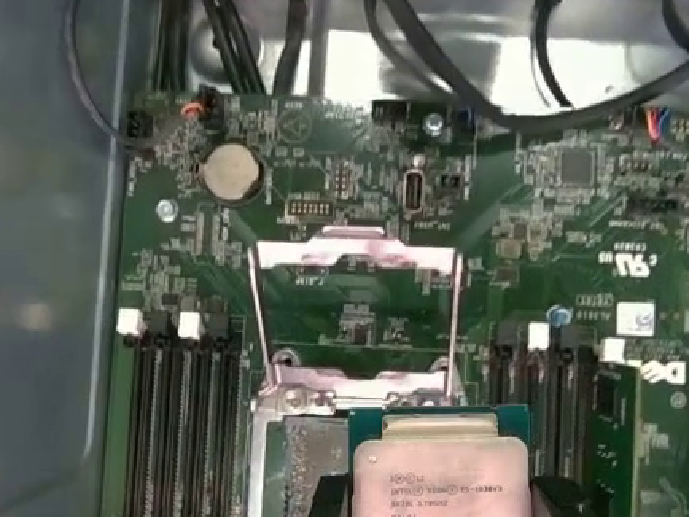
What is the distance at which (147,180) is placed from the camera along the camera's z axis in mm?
236

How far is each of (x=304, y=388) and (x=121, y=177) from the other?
102 mm

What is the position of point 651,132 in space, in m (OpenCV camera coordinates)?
(0.102, -0.042, 0.200)

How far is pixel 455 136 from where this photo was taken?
22.5 centimetres

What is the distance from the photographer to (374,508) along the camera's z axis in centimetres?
15.0

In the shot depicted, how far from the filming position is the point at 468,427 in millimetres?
157

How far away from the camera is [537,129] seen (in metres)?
0.211

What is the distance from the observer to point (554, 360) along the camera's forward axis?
208 mm

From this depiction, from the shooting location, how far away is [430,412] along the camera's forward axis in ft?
0.528

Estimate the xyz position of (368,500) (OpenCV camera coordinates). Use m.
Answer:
(0.006, 0.058, 0.151)

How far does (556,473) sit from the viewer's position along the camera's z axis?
209 millimetres

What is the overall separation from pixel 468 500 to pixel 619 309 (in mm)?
103

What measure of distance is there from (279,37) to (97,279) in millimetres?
114

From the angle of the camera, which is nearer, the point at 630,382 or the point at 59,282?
the point at 630,382

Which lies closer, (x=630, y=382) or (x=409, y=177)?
(x=630, y=382)

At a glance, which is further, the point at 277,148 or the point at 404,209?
the point at 277,148

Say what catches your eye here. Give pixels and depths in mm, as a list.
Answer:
- cpu cover (357,253): 224 mm
- green motherboard (645,213): 215 mm

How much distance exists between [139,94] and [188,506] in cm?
14.8
